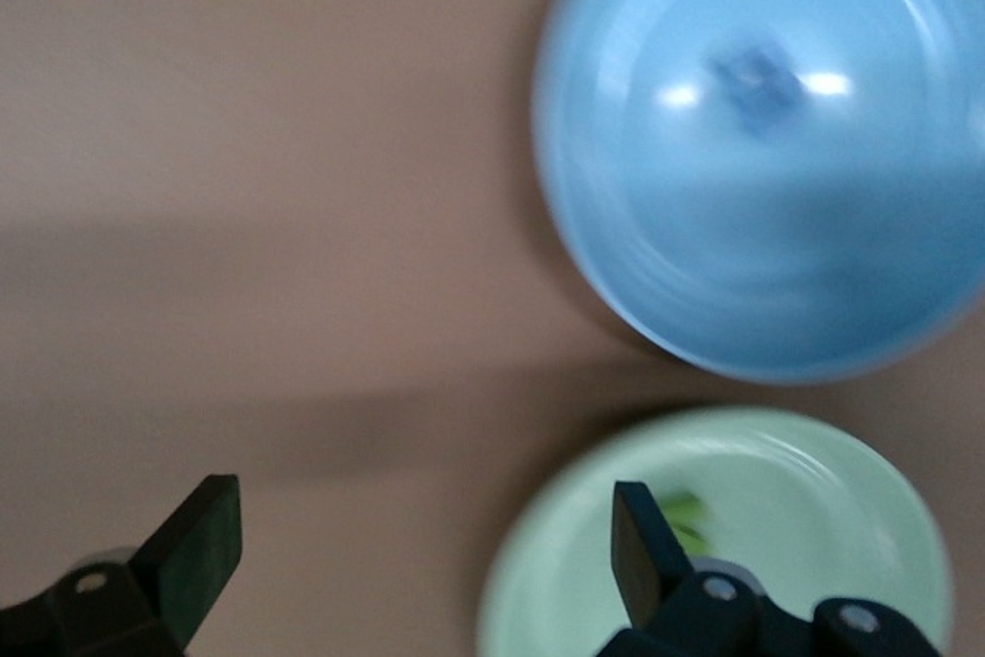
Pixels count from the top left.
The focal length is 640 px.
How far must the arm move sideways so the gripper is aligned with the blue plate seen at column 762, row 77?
Right by 12.4 centimeters

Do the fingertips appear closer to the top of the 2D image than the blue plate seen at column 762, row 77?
No

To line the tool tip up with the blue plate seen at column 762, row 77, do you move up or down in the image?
Up

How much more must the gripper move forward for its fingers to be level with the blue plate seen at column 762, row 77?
9.1 centimeters

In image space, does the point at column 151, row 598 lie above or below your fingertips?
Below

